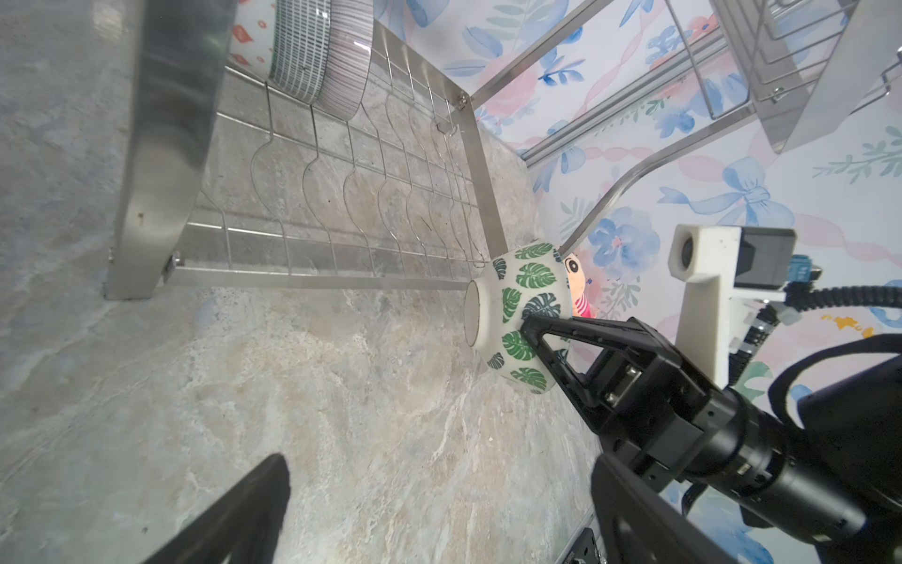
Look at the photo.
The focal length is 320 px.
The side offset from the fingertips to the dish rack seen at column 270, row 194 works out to 0.15 m left.
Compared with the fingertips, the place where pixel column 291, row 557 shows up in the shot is lower.
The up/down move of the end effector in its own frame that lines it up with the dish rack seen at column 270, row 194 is 0.03 m up.
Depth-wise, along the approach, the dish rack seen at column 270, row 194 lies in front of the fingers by 0.22 m.
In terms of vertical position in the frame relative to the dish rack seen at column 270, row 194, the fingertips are further down.
